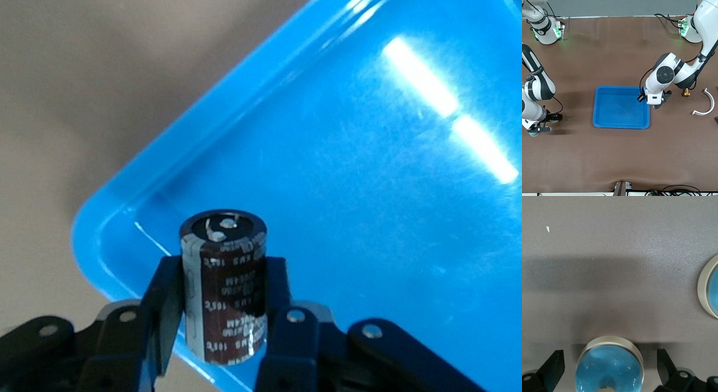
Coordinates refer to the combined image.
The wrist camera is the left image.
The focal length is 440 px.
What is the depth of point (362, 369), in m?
0.104
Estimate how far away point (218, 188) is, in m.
0.230
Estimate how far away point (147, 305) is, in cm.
12.4
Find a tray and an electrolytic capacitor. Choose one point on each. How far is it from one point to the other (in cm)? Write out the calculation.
Tray: at (426, 138), depth: about 22.0 cm
Electrolytic capacitor: at (221, 253), depth: about 13.6 cm
Difference across the image: about 10.3 cm
Depth difference = 22.0 - 13.6 = 8.4 cm
Distance = sqrt(difference across the image^2 + depth difference^2) = sqrt(10.3^2 + 8.4^2) = 13.3 cm
